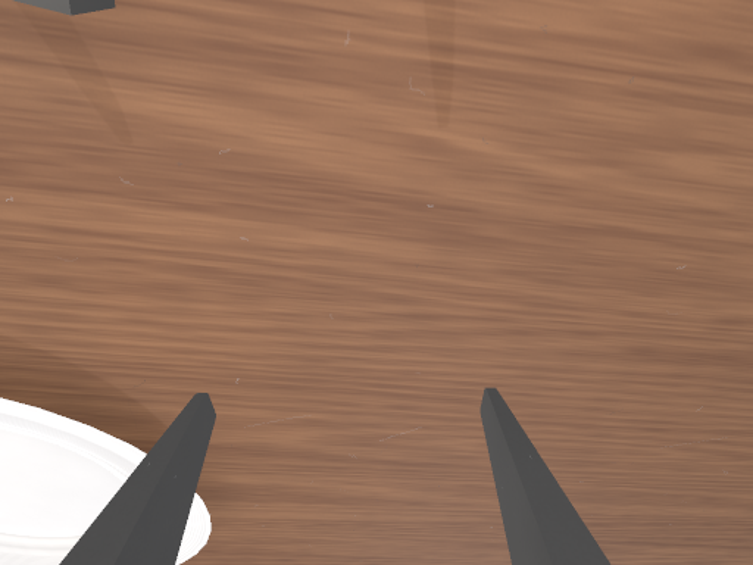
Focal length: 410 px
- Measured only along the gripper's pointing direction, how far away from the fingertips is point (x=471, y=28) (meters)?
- About 0.041 m
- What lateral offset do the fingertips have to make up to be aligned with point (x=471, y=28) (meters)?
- 0.036 m to the right
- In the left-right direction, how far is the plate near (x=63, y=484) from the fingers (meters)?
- 0.178 m to the left
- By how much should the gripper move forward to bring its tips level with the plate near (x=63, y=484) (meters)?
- About 0.043 m
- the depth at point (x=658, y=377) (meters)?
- About 0.206 m
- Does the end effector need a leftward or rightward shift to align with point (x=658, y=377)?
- Right
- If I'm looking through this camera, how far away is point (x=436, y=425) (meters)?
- About 0.227 m
